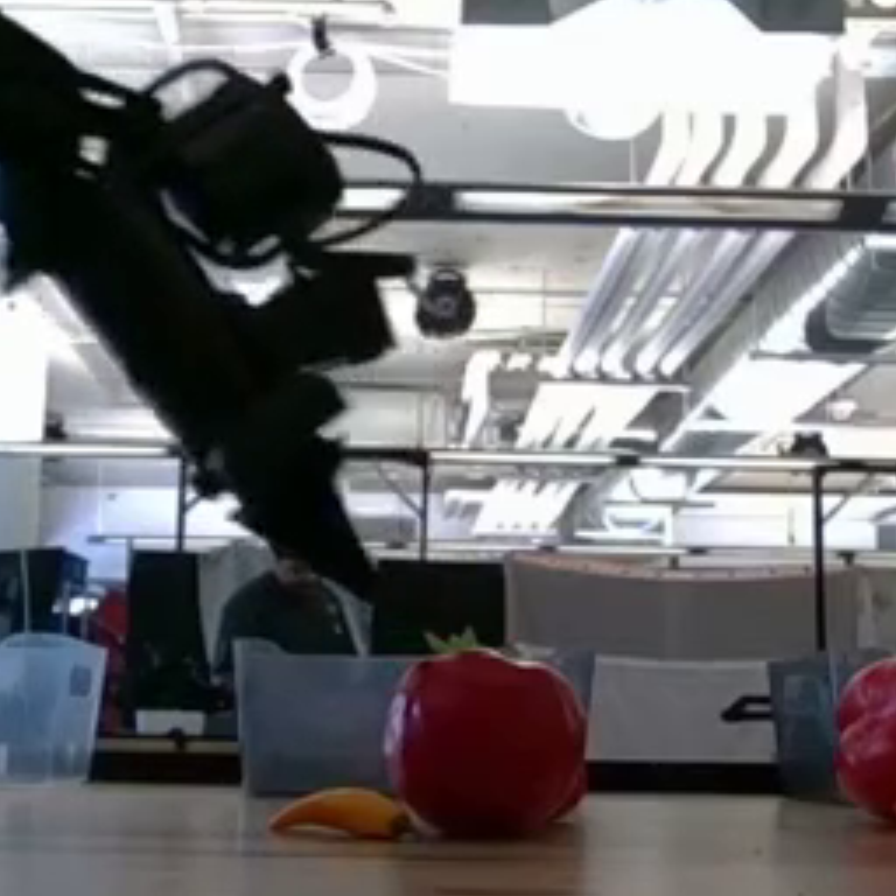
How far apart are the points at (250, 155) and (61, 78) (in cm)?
8.2
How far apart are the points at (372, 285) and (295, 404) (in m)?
0.10
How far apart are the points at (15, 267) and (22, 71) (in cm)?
7.6
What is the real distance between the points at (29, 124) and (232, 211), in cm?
8.8
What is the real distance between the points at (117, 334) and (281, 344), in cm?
7.0
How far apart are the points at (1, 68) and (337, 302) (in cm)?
16.2
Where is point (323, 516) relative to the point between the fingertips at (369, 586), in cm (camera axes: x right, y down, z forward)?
-2.0, -3.1, -2.1
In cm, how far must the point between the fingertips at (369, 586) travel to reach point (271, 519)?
6.0
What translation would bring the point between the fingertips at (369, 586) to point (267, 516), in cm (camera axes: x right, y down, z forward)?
-4.4, -3.0, -3.2
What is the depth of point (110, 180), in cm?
51.2
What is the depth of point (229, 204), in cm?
49.4
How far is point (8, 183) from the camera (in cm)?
47.9
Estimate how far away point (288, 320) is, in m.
0.49
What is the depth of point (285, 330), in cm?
49.2
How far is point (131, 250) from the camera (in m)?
0.48
